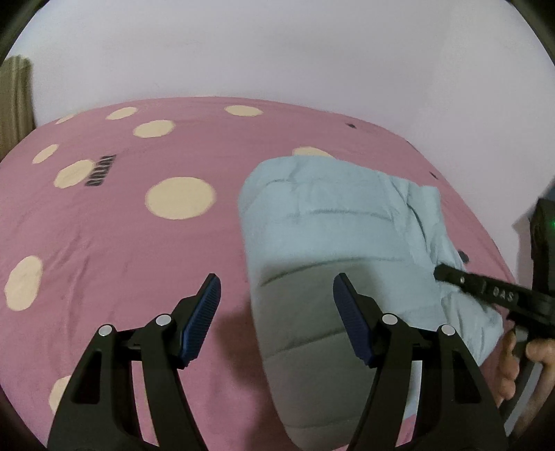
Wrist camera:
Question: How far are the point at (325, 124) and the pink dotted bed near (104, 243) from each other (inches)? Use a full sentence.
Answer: The pink dotted bed near (104, 243) lies at a distance from the point at (325, 124) of about 25.2 in.

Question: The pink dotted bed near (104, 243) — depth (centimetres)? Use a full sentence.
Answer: Relative to the camera, the pink dotted bed near (104, 243) sits at a depth of 20.3 cm.

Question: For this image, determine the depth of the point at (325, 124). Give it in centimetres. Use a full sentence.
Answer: The range from the camera to the point at (325, 124) is 60.5 cm.

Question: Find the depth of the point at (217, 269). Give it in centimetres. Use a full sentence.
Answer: The z-distance from the camera to the point at (217, 269) is 22.2 cm.

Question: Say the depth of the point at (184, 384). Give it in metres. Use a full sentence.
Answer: The distance between the lens and the point at (184, 384) is 0.134 m.

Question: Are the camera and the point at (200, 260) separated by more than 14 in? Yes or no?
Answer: no

